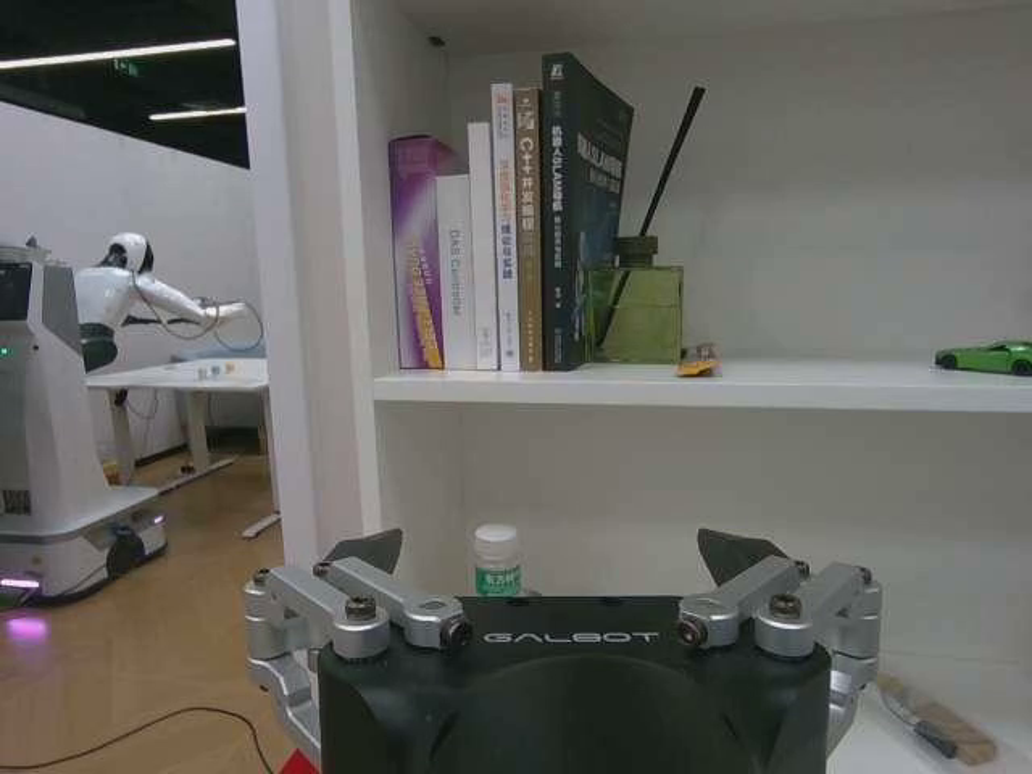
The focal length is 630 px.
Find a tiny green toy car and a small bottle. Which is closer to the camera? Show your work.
Tiny green toy car: pixel (1005, 355), depth: about 47.9 cm
Small bottle: pixel (495, 540), depth: about 55.9 cm
Comparison: 47.9 < 55.9
Closer: tiny green toy car
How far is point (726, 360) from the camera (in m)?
0.620
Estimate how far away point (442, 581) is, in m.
0.716
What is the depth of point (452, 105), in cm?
71.0
